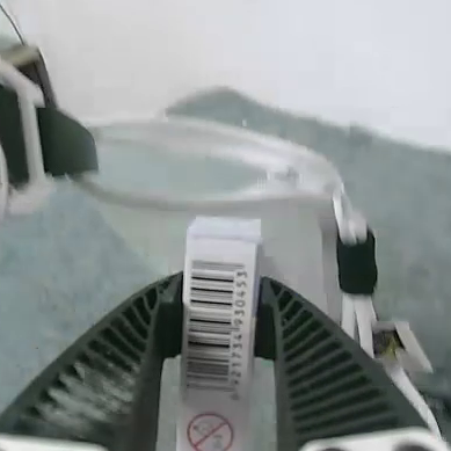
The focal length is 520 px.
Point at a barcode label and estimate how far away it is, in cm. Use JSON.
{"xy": [216, 339], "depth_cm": 12.0}
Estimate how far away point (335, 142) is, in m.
0.51
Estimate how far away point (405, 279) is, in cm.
37.2
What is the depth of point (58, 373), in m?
0.09
